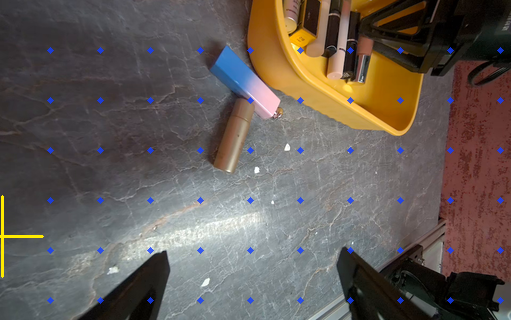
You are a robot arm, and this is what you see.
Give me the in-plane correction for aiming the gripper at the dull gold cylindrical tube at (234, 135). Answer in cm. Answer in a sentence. To center the dull gold cylindrical tube at (234, 135) on the tool axis, the gripper moves 1.7cm left and 3.2cm up.
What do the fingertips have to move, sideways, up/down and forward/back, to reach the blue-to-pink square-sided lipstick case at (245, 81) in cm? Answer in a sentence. Your fingertips get to the blue-to-pink square-sided lipstick case at (245, 81) if you move the hand 0.8cm left, 7.3cm up and 11.1cm forward.
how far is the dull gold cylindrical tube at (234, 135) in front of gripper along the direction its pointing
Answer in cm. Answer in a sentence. In the pointing direction, the distance still to close between the jaws and the dull gold cylindrical tube at (234, 135) is 9.1cm.
